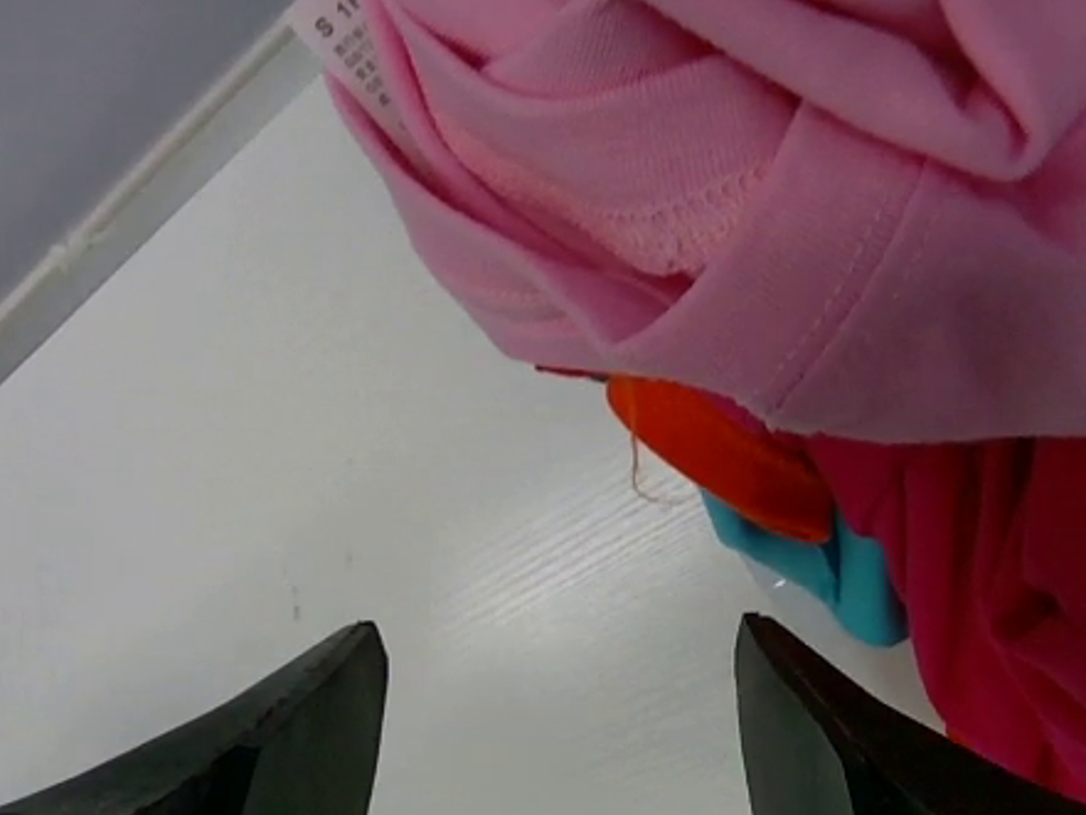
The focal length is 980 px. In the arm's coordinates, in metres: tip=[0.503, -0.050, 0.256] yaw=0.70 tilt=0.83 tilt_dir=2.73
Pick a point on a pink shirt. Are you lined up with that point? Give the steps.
Pink shirt: pixel (860, 163)
Spot straight below the gripper: (746, 540)
Gap right in the picture ≈ 0.046 m
Gap up in the picture ≈ 0.064 m
Picture right, in the arm's axes = (cos(yaw), sin(yaw)) = (cos(0.70), sin(0.70)) = (0.765, 0.644)
Picture up, in the arm's axes = (-sin(yaw), cos(yaw)) = (-0.644, 0.765)
Move = gap right × picture right + gap up × picture up = 0.046 × (0.765, 0.644) + 0.064 × (-0.644, 0.765) = (-0.006, 0.079) m
Target = tip + move = (0.503, -0.050) + (-0.006, 0.079) = (0.497, 0.029) m
Distance to move = √((-0.006)² + 0.079²) = 0.079 m
Lined up (within 0.02 m)? 0.079 ≥ 0.02, so no
